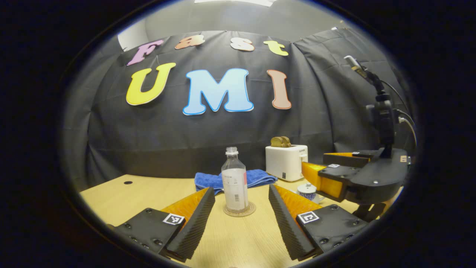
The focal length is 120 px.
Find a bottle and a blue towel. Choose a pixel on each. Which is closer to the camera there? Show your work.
Bottle: pixel (233, 168), depth: about 26.8 cm
Blue towel: pixel (258, 178), depth: about 48.5 cm
Compare the depths: 26.8 < 48.5
Answer: bottle
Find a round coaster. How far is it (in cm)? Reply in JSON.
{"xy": [251, 207], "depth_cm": 28.5}
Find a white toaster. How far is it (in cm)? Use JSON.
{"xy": [285, 158], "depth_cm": 48.3}
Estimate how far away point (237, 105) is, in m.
0.601
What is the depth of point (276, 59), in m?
0.680
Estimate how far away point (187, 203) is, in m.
0.089
